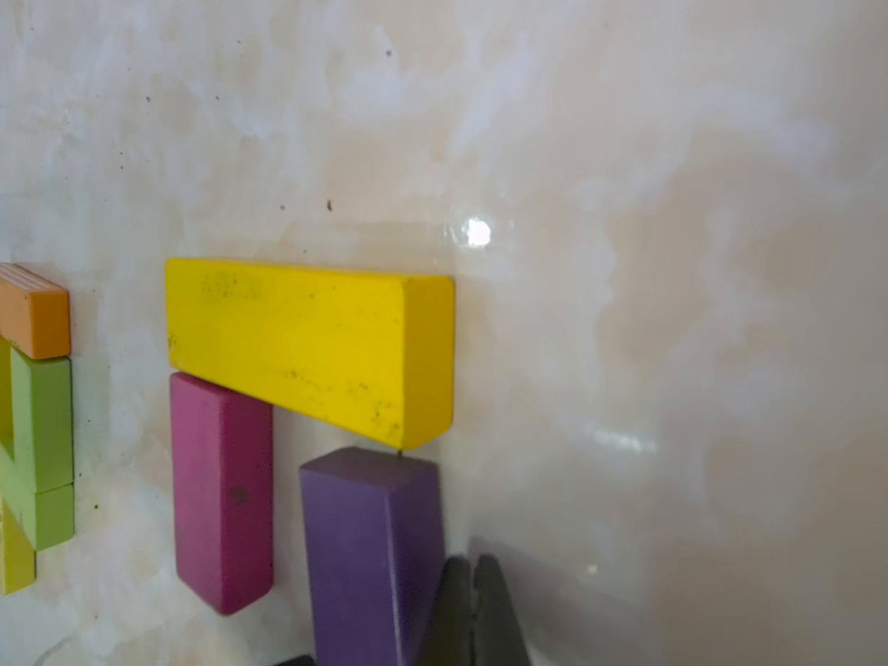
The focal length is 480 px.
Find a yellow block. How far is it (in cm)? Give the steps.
Position in the image: (331, 342)
Edges: (303, 413), (314, 269)
Span in pixels = √((314 − 303)² + (413 − 269)²) = 144 px
Physical span ≈ 2.9 cm
Distance from the camera = focal length × physical span ÷ span in pixels = 480 × 2.9 ÷ 144 = 9.7 cm
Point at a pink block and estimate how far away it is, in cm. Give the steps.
Position in the image: (221, 422)
Edges: (220, 386), (228, 613)
Span in pixels = √((228 − 220)² + (613 − 386)²) = 227 px
Physical span ≈ 6.0 cm
Distance from the camera = focal length × physical span ÷ span in pixels = 480 × 6.0 ÷ 227 = 12.7 cm
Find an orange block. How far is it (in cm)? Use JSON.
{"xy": [26, 312], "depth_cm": 21.2}
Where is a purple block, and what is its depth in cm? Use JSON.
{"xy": [369, 494], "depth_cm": 9.2}
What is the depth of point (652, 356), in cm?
7.9
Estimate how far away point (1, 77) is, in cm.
25.1
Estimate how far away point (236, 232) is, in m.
0.142
